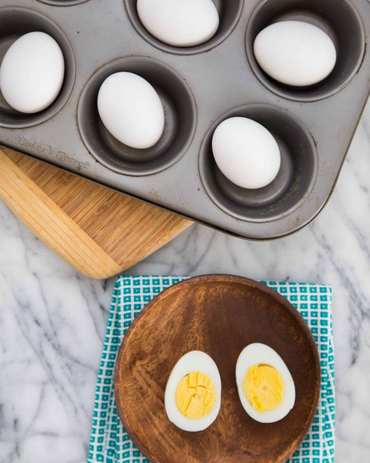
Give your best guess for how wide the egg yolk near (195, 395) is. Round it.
~3 centimeters
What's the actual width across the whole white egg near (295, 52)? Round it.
~4 centimeters
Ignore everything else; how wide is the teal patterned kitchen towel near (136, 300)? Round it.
~18 centimeters
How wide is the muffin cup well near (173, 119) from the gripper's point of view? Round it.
~8 centimeters
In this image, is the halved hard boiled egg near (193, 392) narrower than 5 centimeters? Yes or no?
Yes
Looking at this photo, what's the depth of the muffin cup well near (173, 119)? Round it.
~47 centimeters
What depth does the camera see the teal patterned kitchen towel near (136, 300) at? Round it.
~51 centimeters
